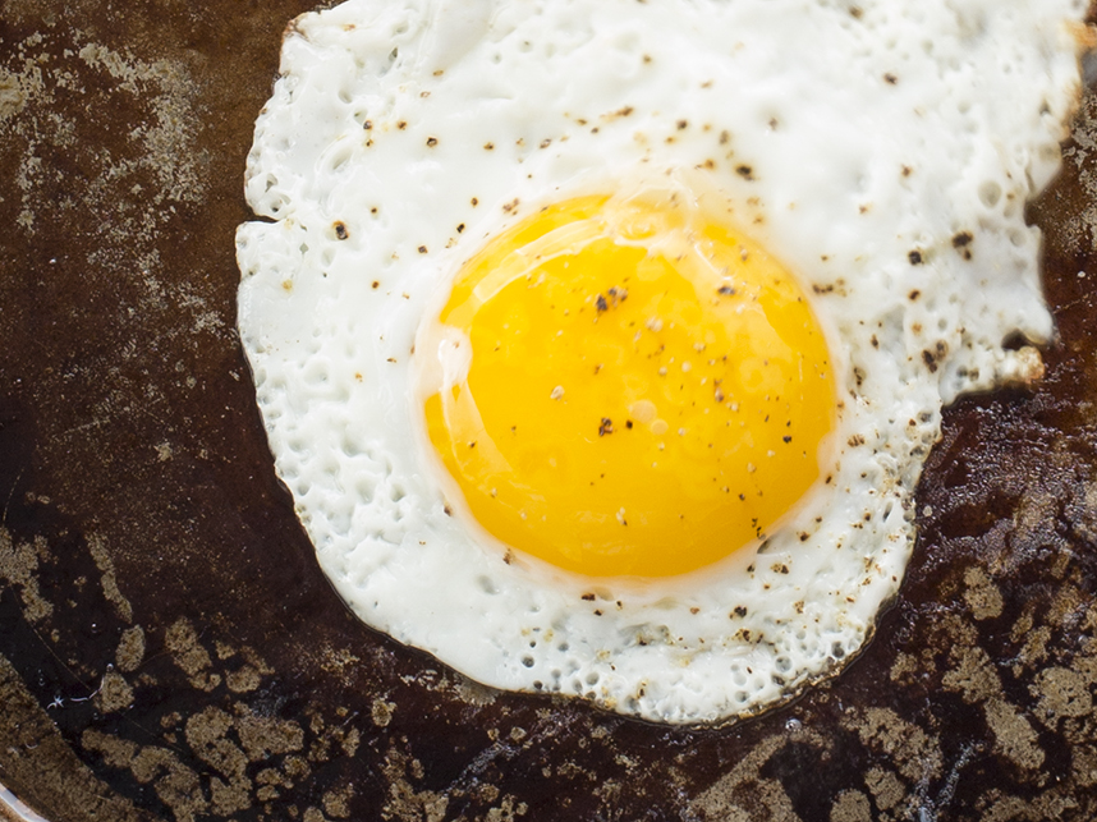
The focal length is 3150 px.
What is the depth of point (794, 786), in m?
0.331
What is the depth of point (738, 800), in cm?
33.1
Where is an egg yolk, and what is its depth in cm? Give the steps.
Position in the image: (629, 389)
Edges: (441, 363), (831, 414)
Apparent span = √((831 − 441)² + (414 − 363)²) = 393 px
True span ≈ 4.1 cm
Distance = focal length × true span ÷ apparent span = 3150 × 4.1 ÷ 393 = 32.9 cm
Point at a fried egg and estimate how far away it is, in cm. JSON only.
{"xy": [659, 263], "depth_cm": 33.0}
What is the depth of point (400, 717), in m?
0.333
